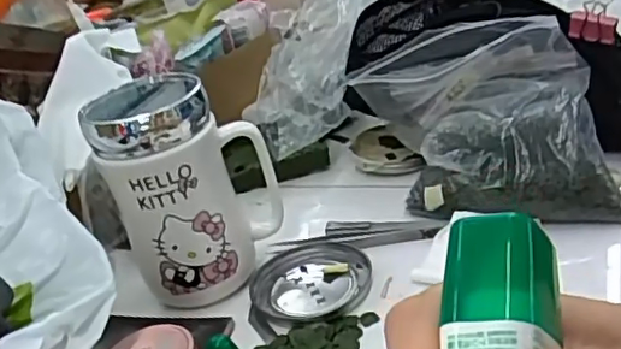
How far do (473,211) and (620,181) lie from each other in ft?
0.377

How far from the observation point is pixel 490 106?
0.493 metres

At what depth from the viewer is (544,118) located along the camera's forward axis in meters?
0.468

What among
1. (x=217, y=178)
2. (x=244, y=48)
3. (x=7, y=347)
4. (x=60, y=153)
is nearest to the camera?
(x=7, y=347)

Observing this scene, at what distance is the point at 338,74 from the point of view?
22.59 inches

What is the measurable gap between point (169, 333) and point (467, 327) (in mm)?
221

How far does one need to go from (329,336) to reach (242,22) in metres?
0.394

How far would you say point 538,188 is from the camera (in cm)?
44.9

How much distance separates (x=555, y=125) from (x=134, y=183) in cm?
27.4

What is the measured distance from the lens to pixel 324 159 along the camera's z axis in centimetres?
59.8

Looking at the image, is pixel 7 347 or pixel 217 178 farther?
pixel 217 178

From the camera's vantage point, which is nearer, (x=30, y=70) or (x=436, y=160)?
(x=436, y=160)

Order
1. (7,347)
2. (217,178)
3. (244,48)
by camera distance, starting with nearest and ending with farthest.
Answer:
(7,347) < (217,178) < (244,48)

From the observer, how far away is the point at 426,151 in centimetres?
50.2

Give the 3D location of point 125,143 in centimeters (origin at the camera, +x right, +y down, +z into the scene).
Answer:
(-10.6, -1.7, 41.6)

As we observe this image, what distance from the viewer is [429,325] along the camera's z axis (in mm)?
172

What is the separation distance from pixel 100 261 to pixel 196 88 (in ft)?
0.399

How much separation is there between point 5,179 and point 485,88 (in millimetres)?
330

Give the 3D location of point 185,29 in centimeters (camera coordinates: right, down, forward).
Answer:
(-11.9, -14.0, 70.0)

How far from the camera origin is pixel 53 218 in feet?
1.293

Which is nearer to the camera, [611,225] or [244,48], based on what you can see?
[611,225]

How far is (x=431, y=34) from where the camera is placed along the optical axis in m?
0.502

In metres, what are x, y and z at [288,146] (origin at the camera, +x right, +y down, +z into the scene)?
(-0.016, -0.022, 0.555)
